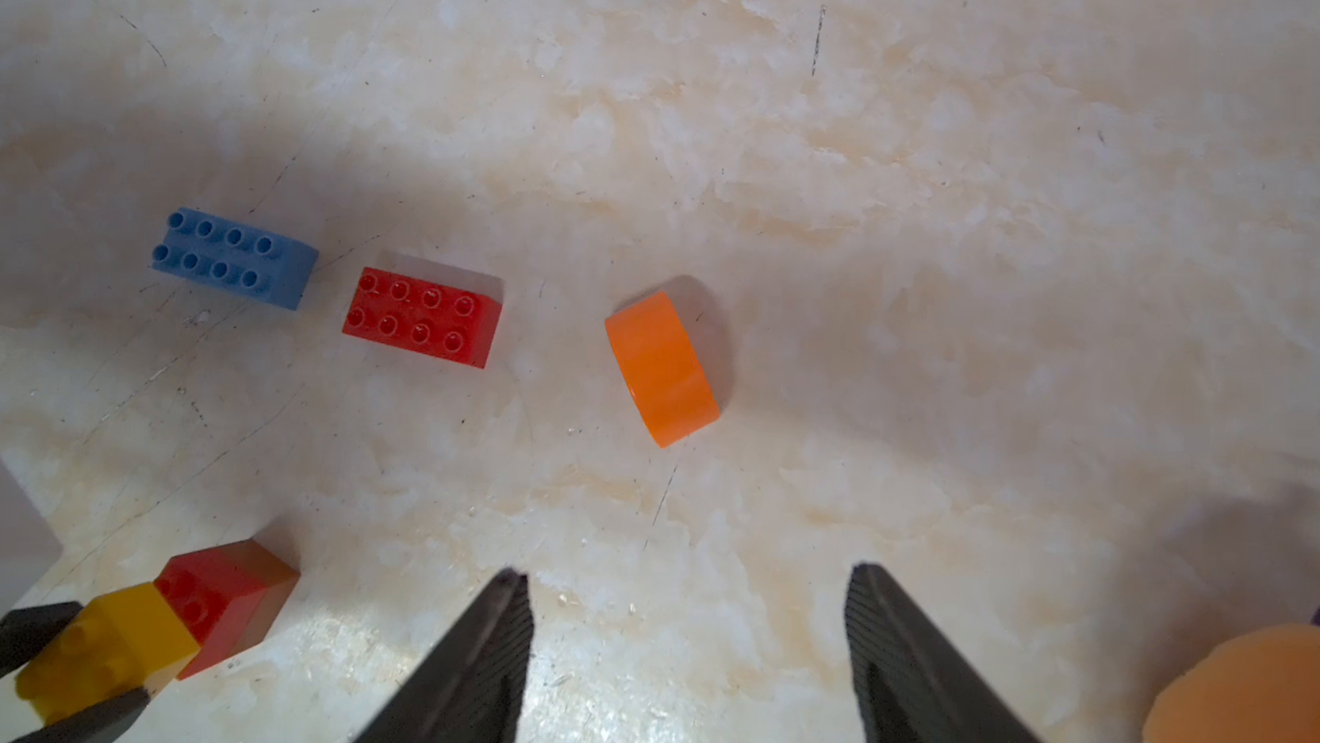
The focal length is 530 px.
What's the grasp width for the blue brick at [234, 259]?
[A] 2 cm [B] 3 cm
B
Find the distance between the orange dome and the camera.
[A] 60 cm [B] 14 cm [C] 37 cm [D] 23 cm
D
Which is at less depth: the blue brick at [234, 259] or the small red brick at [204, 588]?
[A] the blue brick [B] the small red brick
B
